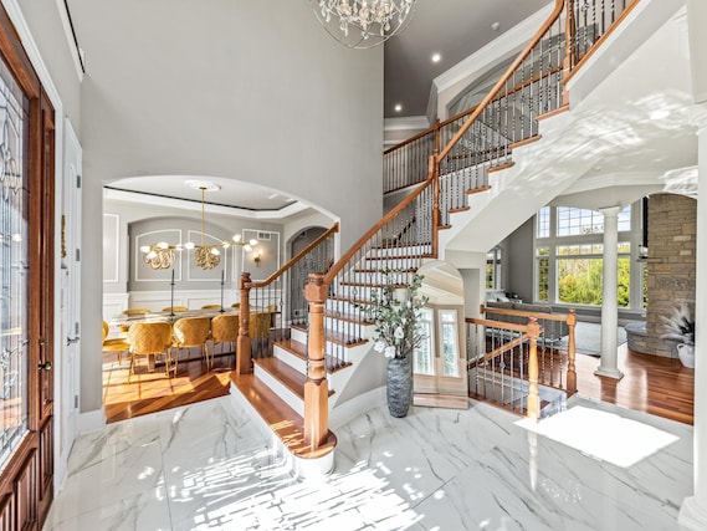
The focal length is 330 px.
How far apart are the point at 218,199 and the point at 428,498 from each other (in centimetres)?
668

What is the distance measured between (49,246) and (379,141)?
430 cm

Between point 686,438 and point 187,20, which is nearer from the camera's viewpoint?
point 686,438

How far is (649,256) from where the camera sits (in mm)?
5492

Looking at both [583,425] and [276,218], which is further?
[276,218]

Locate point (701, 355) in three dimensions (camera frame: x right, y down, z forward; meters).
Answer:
(1.94, 0.50, 1.77)

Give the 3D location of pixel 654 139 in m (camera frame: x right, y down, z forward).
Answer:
(2.86, -1.19, 3.04)

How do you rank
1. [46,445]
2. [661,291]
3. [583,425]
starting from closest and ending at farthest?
1. [46,445]
2. [583,425]
3. [661,291]

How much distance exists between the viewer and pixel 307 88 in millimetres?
4312

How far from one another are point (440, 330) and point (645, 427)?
79.7 inches

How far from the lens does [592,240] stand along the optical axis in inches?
357

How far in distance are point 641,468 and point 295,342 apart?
3.26m

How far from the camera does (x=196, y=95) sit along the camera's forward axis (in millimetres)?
3442

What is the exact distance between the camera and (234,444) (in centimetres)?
273

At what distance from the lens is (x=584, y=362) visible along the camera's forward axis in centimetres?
511

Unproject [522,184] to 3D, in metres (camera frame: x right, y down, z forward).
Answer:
(1.73, -0.82, 3.29)

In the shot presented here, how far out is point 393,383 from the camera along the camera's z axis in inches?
125

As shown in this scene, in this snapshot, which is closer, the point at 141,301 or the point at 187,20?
the point at 187,20

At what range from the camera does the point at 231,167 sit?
3.66 metres

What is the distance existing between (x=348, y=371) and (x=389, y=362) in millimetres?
447

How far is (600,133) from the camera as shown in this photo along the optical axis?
2.93 metres

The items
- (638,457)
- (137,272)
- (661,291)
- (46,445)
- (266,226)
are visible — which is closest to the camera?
(46,445)

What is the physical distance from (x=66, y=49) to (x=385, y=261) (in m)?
3.44
